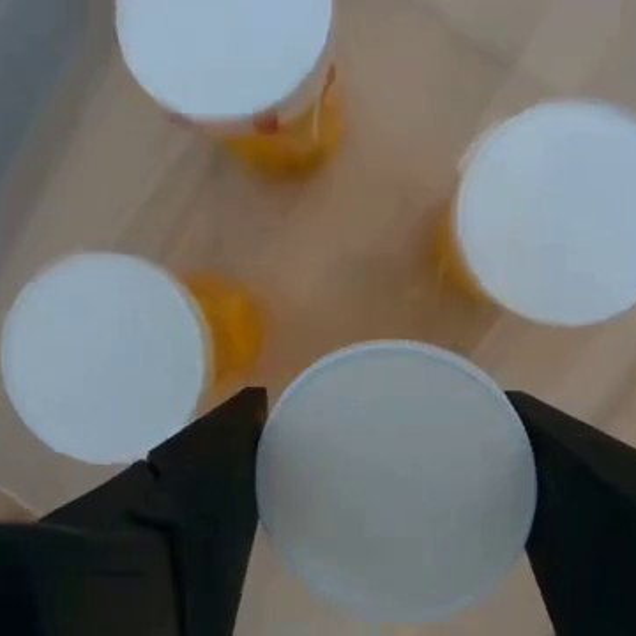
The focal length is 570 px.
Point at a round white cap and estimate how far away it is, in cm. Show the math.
Pixel: (571, 204)
Opposite edges: (569, 101), (569, 324)
Apparent size = 324 - 101 = 223 px
Real size ~ 4.1 cm
Depth = focal length * real size / apparent size = 570 * 4.1 / 223 = 10.5 cm
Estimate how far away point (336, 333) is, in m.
0.18
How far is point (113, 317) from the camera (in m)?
0.12
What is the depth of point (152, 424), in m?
0.12
